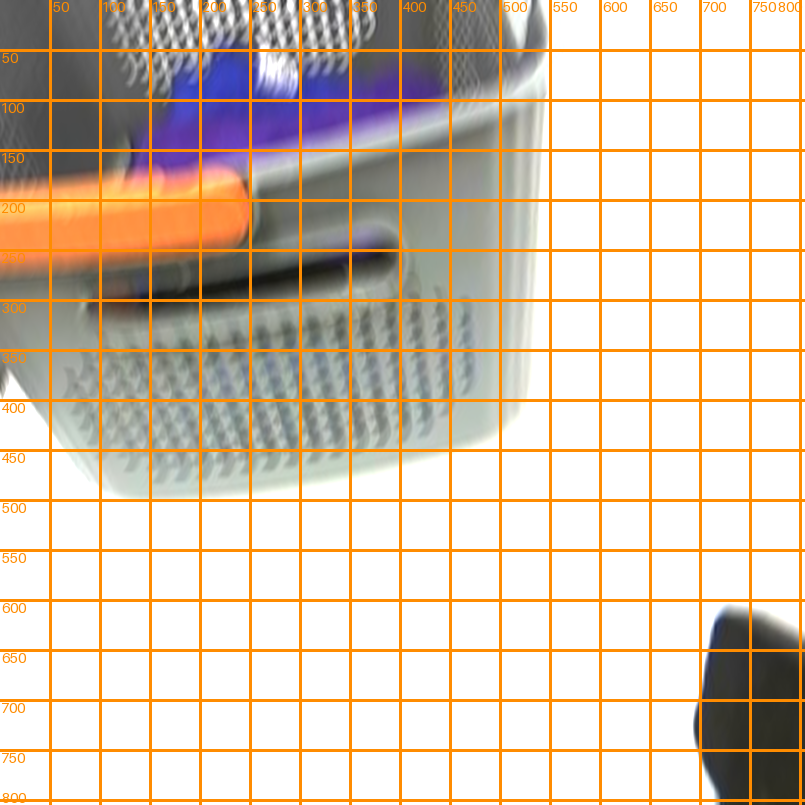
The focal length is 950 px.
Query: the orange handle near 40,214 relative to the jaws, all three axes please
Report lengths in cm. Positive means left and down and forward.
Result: [+9.1, -2.3, +22.3]
